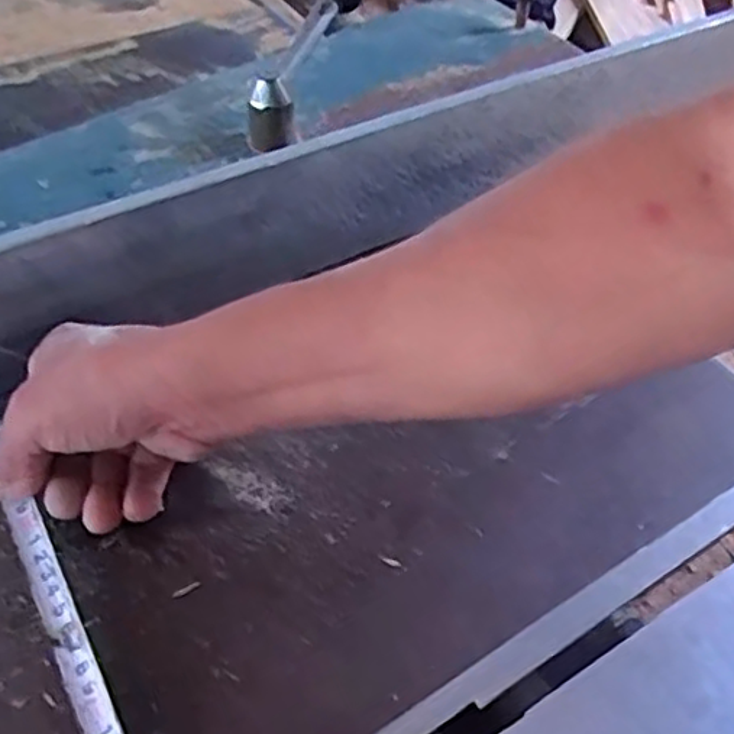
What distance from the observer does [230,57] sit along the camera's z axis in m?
0.755

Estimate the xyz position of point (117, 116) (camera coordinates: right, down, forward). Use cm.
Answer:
(-16.5, -16.7, 55.2)

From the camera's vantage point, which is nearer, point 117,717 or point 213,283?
point 117,717

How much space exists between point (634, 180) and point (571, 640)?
20.8 cm

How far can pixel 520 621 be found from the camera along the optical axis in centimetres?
37.1

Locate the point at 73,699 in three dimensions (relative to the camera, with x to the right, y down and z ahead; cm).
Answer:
(-12.1, 13.8, 34.1)

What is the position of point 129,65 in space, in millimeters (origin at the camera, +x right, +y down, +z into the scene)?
(-206, -262, 722)

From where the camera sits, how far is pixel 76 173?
0.511 meters

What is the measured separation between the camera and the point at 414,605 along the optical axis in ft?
1.235

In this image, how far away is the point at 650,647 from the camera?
1.176 ft

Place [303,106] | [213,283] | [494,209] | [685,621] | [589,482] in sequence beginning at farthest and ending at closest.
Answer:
[303,106], [213,283], [589,482], [685,621], [494,209]

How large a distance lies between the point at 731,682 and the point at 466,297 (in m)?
0.214

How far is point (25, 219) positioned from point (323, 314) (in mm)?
244

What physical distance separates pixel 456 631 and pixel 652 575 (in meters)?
0.103

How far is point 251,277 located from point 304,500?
16.4 cm

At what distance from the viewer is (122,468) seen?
40.4cm

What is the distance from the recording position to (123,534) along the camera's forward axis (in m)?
0.400

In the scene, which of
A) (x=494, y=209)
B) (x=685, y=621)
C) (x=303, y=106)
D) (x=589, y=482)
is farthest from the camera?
(x=303, y=106)

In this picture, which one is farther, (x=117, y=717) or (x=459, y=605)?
(x=459, y=605)

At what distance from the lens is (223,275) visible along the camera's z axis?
19.80 inches

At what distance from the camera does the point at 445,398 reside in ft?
1.061

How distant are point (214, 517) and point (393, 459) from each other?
97mm

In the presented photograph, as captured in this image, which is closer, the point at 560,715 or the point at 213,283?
the point at 560,715
